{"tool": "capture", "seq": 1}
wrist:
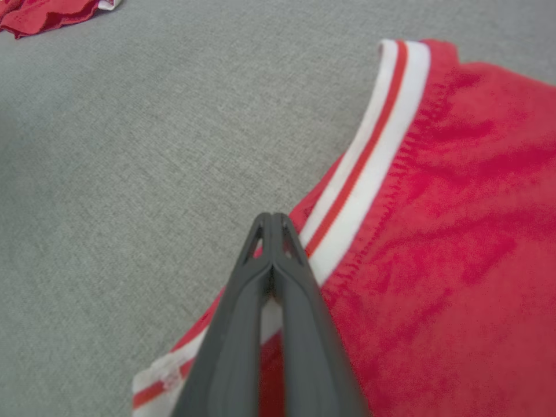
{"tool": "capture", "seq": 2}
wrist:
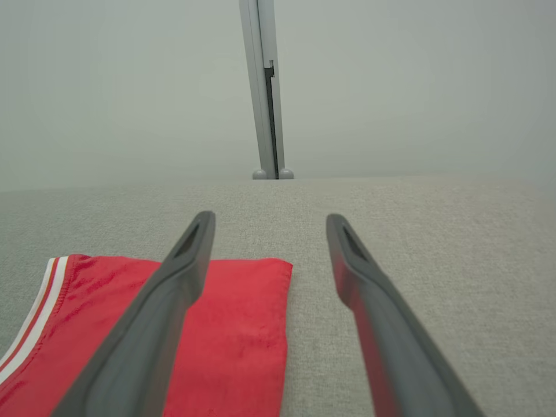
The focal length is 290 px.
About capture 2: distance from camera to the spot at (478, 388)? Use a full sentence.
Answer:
The camera sees the spot at (478, 388) at a depth of 177 mm.
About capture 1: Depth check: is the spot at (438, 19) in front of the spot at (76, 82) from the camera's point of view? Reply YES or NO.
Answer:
YES
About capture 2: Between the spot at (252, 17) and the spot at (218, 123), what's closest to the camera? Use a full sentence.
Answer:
Comparing how far the spot at (252, 17) and the spot at (218, 123) are from the camera, the nearer is the spot at (252, 17).
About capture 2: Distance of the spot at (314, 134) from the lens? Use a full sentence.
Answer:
Measured from the camera, the spot at (314, 134) is 675 mm away.
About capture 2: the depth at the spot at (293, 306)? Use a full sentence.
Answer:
By my estimate, the spot at (293, 306) is 234 mm from the camera.
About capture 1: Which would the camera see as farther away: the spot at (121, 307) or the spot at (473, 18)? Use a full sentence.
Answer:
Of the spot at (121, 307) and the spot at (473, 18), the camera is farther from the spot at (473, 18).
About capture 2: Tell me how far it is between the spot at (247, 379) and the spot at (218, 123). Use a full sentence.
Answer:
The estimated distance from the spot at (218, 123) to the spot at (247, 379) is 620 mm.
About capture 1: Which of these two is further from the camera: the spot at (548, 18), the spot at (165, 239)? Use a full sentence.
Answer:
Of the spot at (548, 18) and the spot at (165, 239), the one with the larger depth is the spot at (548, 18).
